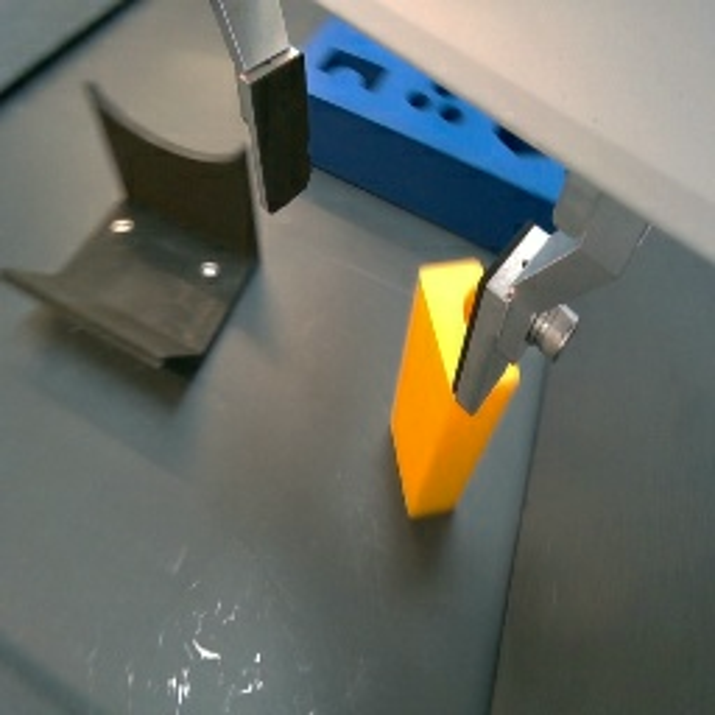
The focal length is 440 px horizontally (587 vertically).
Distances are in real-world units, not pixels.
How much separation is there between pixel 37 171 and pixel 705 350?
1.542 feet

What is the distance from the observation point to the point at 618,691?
168mm

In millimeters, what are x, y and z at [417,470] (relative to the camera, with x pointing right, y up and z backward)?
(34, -42, -217)

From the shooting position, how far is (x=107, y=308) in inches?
11.03

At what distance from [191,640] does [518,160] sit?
0.999 feet

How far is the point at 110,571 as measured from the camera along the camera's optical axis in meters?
0.22

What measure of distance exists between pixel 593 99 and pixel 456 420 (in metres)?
0.12

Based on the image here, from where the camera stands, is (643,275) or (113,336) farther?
(643,275)

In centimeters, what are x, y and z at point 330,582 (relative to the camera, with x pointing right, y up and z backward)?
(-0.9, -8.8, -22.7)

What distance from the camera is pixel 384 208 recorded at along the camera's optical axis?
356mm

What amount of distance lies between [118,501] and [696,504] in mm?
281

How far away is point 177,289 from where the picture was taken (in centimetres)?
30.0

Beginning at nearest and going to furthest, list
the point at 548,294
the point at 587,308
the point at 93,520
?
1. the point at 548,294
2. the point at 93,520
3. the point at 587,308

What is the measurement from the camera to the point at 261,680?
206mm

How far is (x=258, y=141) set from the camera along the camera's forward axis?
0.14 metres

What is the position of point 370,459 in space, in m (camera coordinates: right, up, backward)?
(0.012, -0.045, -0.258)

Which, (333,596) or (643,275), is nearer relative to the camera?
(333,596)

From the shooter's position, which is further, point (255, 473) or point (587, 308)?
point (587, 308)

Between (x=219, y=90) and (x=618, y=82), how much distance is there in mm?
427

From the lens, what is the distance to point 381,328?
302 mm

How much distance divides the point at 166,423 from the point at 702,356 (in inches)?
11.47

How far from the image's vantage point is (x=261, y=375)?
0.919ft

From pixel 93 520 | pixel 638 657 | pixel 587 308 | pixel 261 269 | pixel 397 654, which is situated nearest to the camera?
pixel 638 657
